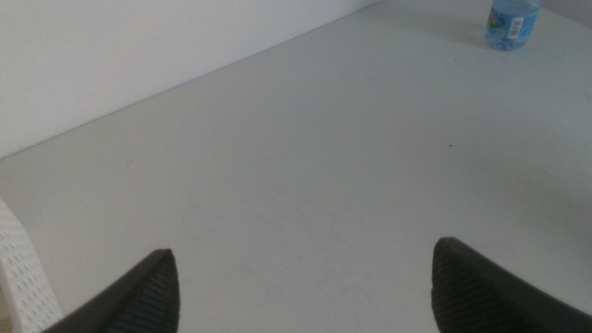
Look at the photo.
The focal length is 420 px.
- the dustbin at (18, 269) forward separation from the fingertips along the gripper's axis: 223 millimeters.
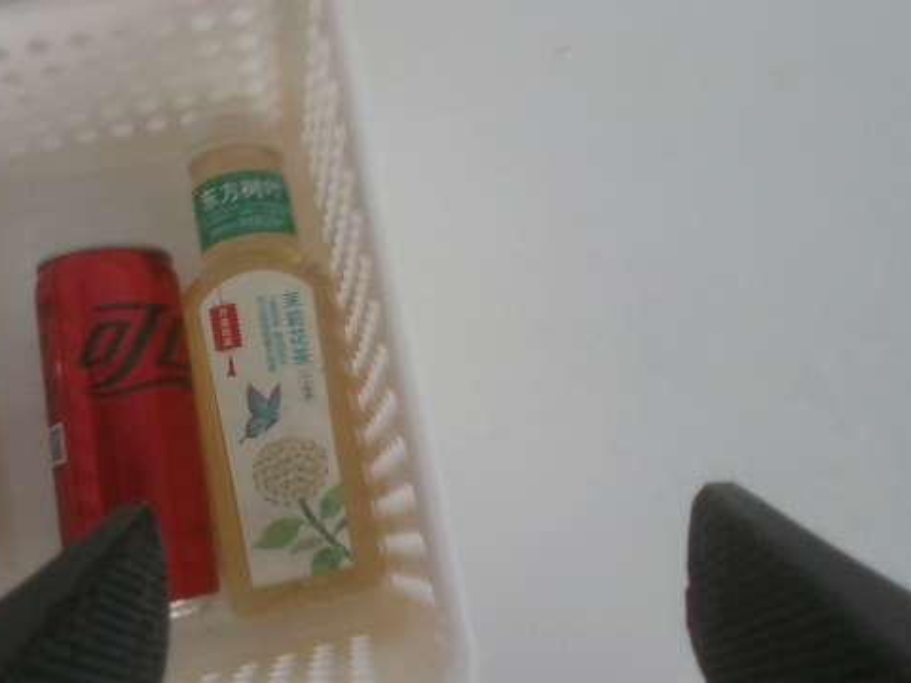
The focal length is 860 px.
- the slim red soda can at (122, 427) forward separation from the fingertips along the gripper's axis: 175 millimeters.
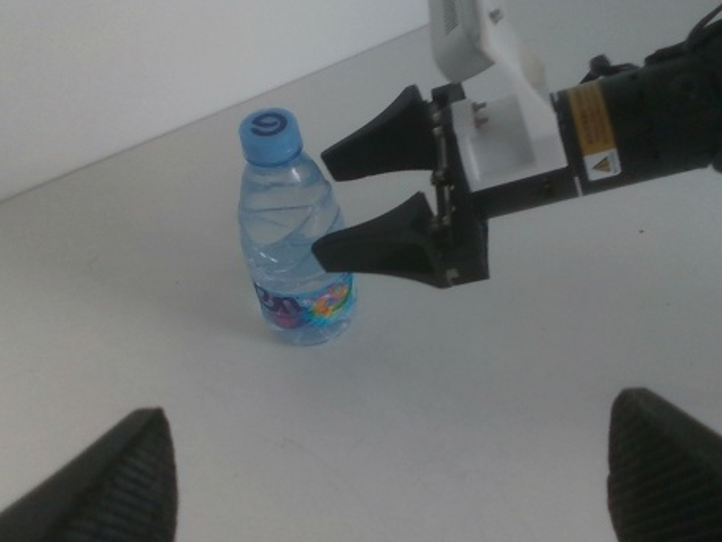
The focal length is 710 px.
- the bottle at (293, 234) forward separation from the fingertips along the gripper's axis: 297 millimeters.
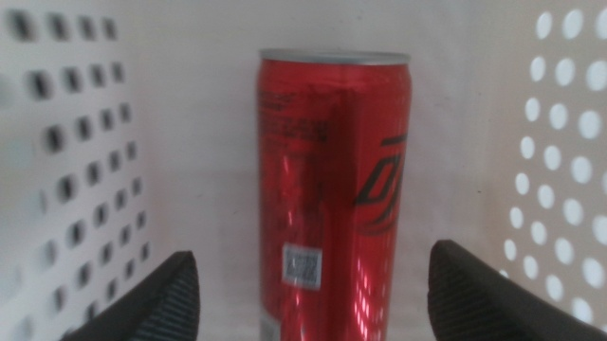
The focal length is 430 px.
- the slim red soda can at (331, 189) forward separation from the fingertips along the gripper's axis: 43 millimeters.
